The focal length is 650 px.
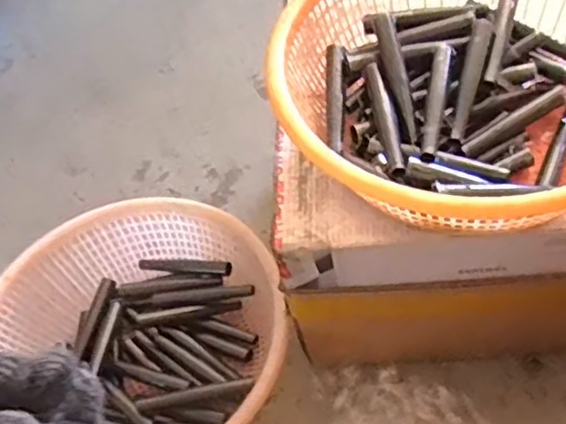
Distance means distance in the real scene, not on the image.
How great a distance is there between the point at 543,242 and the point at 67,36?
1111mm

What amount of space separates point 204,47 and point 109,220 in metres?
0.50

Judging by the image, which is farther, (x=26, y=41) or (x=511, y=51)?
(x=26, y=41)

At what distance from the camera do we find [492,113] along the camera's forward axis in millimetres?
732

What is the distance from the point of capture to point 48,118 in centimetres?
127.1

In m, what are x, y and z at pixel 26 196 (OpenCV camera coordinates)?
(-0.419, -0.022, 1.160)

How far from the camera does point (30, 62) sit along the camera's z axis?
137.9 centimetres

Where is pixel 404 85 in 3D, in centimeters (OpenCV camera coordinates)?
(13.1, -13.4, 69.1)

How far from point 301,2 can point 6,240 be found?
670 millimetres

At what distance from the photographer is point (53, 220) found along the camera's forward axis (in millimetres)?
1133

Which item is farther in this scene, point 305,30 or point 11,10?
point 11,10

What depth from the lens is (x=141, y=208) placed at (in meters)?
0.97

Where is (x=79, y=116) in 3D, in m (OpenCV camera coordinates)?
(-0.361, -0.169, 1.266)

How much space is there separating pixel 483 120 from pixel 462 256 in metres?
0.17

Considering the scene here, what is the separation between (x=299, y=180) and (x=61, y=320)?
1.513 ft

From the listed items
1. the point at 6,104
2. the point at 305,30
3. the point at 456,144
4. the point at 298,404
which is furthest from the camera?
the point at 6,104

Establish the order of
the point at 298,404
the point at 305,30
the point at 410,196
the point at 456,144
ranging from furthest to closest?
the point at 298,404, the point at 305,30, the point at 456,144, the point at 410,196

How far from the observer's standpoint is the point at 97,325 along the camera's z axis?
973mm

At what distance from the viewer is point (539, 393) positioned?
2.736ft

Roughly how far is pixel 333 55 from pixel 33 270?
1.702 ft

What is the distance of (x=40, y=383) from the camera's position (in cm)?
23.0

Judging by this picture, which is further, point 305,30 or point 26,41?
point 26,41

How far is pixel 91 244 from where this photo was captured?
986 mm
